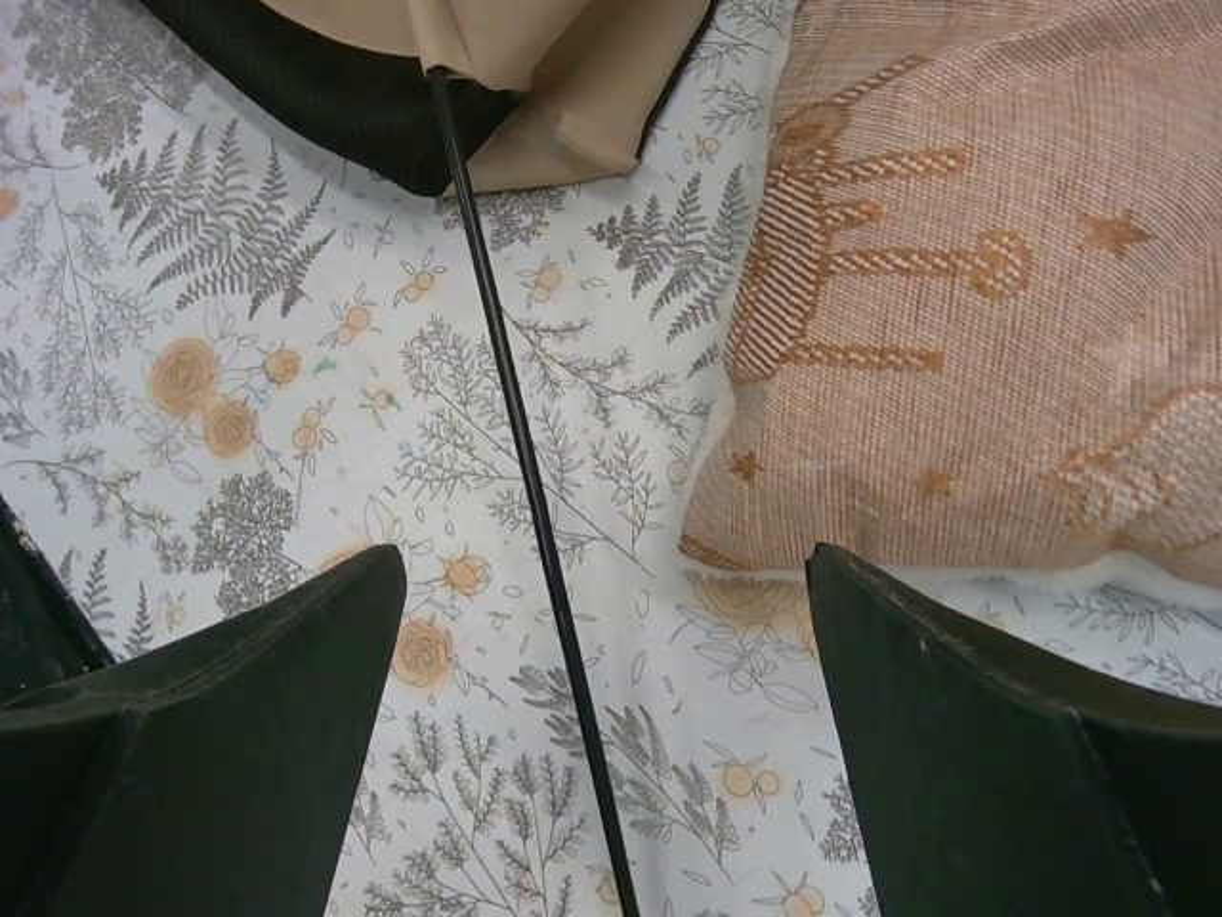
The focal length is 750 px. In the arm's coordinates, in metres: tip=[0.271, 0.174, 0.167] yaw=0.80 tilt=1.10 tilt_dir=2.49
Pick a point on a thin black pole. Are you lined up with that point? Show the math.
Thin black pole: pixel (520, 421)
Spot straight below the gripper: (696, 597)
Error right in the picture ≈ -0.053 m
Error up in the picture ≈ 0.057 m
Picture right, in the arm's axes = (cos(yaw), sin(yaw)) = (cos(0.80), sin(0.80)) = (0.697, 0.717)
Picture up, in the arm's axes = (-sin(yaw), cos(yaw)) = (-0.717, 0.697)
Move = error right × picture right + error up × picture up = -0.053 × (0.697, 0.717) + 0.057 × (-0.717, 0.697) = (-0.078, 0.002) m
Target = tip + move = (0.271, 0.174) + (-0.078, 0.002) = (0.193, 0.176) m
Length of the move = √((-0.078)² + 0.002²) = 0.078 m
Lined up (within 0.02 m)? 0.078 ≥ 0.02, so no
